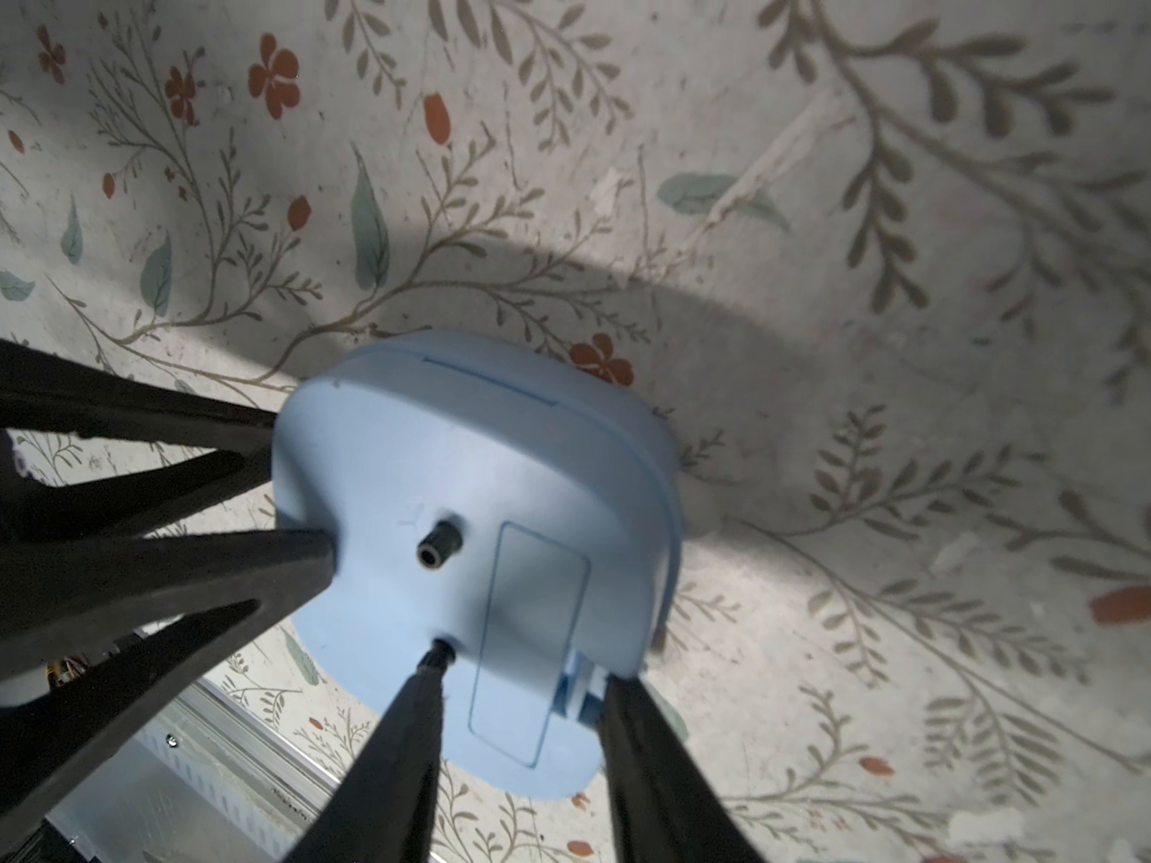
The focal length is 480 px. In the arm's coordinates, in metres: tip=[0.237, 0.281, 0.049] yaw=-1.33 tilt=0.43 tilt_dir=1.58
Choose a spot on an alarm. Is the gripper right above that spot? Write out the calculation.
Alarm: at (476, 463)
Where the gripper would land: (534, 690)
Error right in the image ≈ -0.012 m
Error up in the image ≈ 0.045 m
Image right, in the arm's axes = (cos(yaw), sin(yaw)) = (cos(-1.33), sin(-1.33)) = (0.238, -0.971)
Image up, in the arm's axes = (-sin(yaw), cos(yaw)) = (0.971, 0.238)
Move = error right × image right + error up × image up = -0.012 × (0.238, -0.971) + 0.045 × (0.971, 0.238) = (0.041, 0.022) m
Target = tip + move = (0.237, 0.281) + (0.041, 0.022) = (0.278, 0.303) m
Distance to move = √(0.041² + 0.022²) = 0.047 m
Lined up (within 0.02 m)? 0.047 ≥ 0.02, so no
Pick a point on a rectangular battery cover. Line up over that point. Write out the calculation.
Rectangular battery cover: at (529, 636)
Where the gripper would land: (534, 690)
Error right in the image ≈ -0.001 m
Error up in the image ≈ 0.013 m
Image right, in the arm's axes = (cos(yaw), sin(yaw)) = (cos(-1.33), sin(-1.33)) = (0.238, -0.971)
Image up, in the arm's axes = (-sin(yaw), cos(yaw)) = (0.971, 0.238)
Move = error right × image right + error up × image up = -0.001 × (0.238, -0.971) + 0.013 × (0.971, 0.238) = (0.012, 0.004) m
Target = tip + move = (0.237, 0.281) + (0.012, 0.004) = (0.249, 0.285) m
Distance to move = √(0.012² + 0.004²) = 0.013 m
Already lined up (within 0.02 m)? 0.013 < 0.02, so yes
